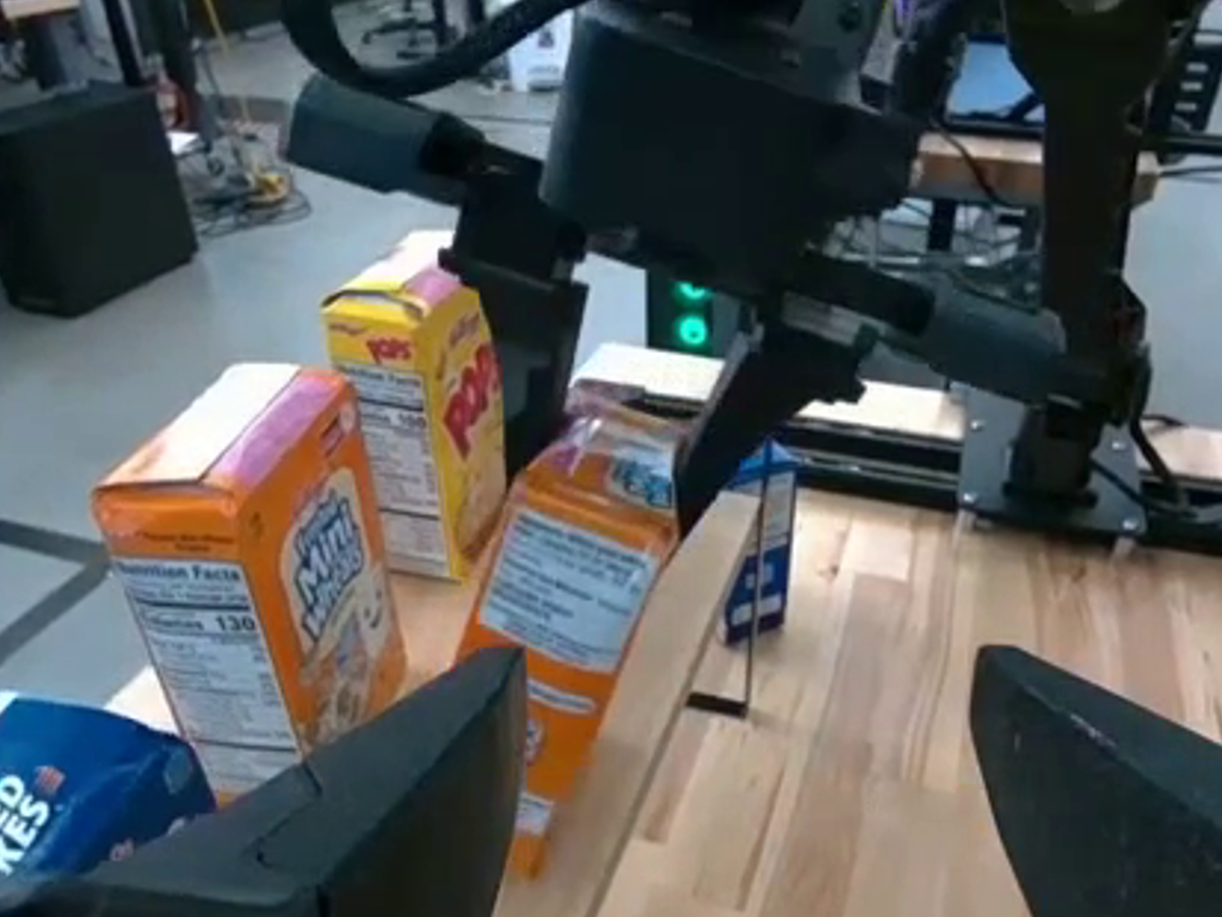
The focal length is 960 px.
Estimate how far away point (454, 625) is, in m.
0.38
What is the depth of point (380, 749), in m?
0.08
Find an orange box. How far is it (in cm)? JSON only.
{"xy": [255, 590], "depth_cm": 25.2}
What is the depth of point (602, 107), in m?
0.18
